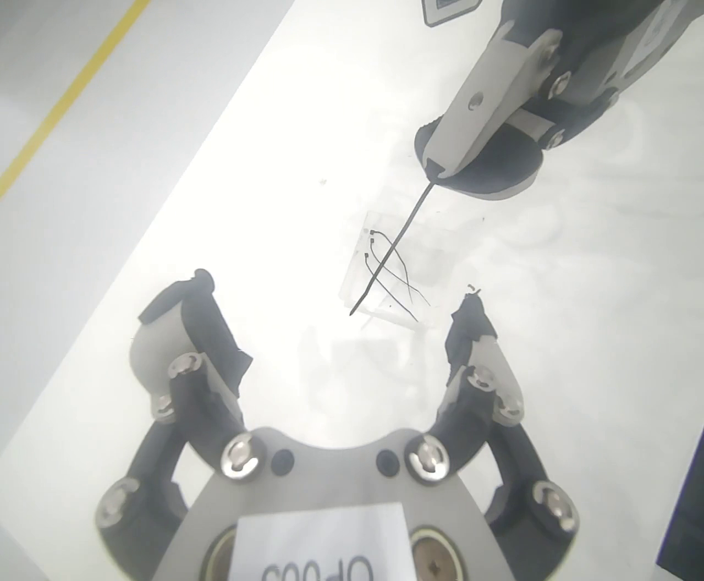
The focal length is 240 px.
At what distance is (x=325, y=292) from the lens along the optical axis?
0.911 ft

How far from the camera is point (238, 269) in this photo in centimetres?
30.0

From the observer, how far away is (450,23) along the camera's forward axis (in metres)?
0.317

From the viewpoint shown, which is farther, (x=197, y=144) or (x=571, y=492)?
(x=197, y=144)

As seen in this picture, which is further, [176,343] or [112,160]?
[112,160]

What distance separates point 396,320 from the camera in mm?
260

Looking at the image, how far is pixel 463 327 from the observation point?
0.331ft

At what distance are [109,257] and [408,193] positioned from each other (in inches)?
56.21

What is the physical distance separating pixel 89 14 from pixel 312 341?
2.416 m

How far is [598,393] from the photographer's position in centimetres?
22.2

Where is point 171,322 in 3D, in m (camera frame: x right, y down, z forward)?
(-0.058, 0.012, 0.085)

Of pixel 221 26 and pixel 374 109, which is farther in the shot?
pixel 221 26

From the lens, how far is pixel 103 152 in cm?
124.2

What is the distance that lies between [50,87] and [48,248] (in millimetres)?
948

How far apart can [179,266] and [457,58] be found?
0.438 meters

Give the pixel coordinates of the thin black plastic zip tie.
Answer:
[393, 246]

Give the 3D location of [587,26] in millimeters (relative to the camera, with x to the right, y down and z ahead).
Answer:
(82, -86, 80)

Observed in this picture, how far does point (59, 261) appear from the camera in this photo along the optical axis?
1171mm
